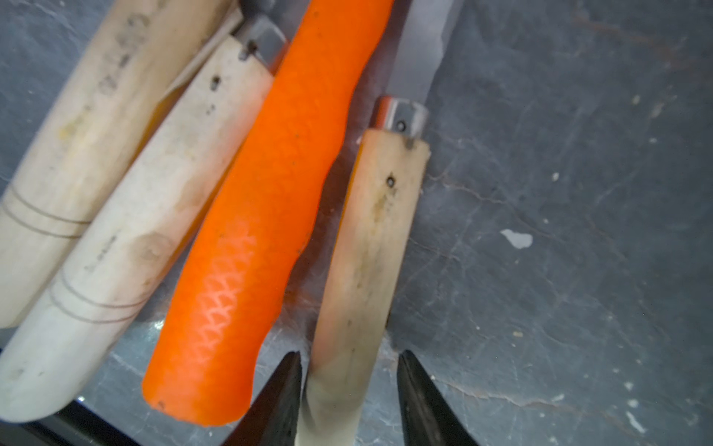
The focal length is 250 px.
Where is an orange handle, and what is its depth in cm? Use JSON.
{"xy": [258, 223], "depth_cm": 6.4}
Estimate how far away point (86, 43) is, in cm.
8.1
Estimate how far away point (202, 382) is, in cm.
6.7
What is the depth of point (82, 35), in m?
0.081
